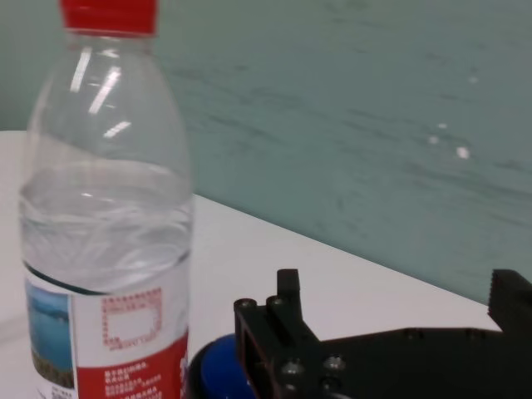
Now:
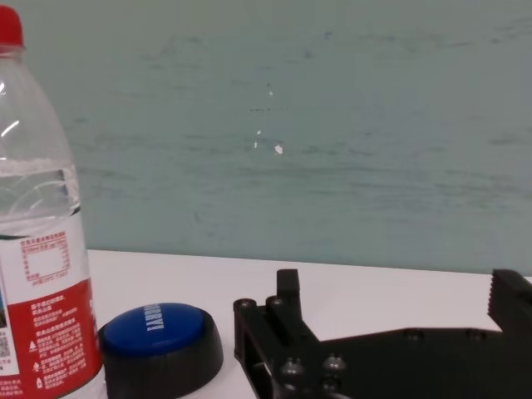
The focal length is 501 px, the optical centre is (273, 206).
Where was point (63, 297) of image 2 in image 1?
[146, 364]
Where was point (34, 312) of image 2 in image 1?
[107, 380]
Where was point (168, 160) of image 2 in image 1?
[324, 133]
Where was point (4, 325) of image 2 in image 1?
[71, 386]
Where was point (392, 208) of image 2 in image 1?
out of view
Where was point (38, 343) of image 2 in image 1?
out of view
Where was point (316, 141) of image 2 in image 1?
[518, 156]
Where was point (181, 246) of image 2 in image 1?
[317, 229]
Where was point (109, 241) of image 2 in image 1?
[245, 200]
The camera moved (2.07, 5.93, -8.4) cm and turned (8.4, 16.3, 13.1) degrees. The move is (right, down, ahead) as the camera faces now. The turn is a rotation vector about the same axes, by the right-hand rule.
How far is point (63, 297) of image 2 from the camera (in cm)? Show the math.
Match in image 1: (146, 364)
Lens distortion: small
With the camera's turn undone = (146, 364) rotated by (-8.4, -16.3, -13.1) degrees = (22, 522)
Parallax in y = 522 − 297 = 225 px
Pixels from centre = 522 − 206 = 316 px
Depth = (focal length × move down − pixels from centre × move ahead) / parallax = (501 × 5.93 − 316 × (-8.4)) / 225 = (2970.93 − (-2654.4)) / 225 = 5625.33 / 225 = 25.0 cm
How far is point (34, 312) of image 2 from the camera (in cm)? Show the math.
Match in image 1: (107, 380)
Lens distortion: small
With the camera's turn undone = (107, 380) rotated by (-8.4, -16.3, -13.1) degrees = (-26, 561)
Parallax in y = 561 − 312 = 249 px
Pixels from centre = 561 − 206 = 355 px
Depth = (focal length × move down − pixels from centre × move ahead) / parallax = (501 × 5.93 − 355 × (-8.4)) / 249 = (2970.93 − (-2982)) / 249 = 5952.93 / 249 = 23.9 cm
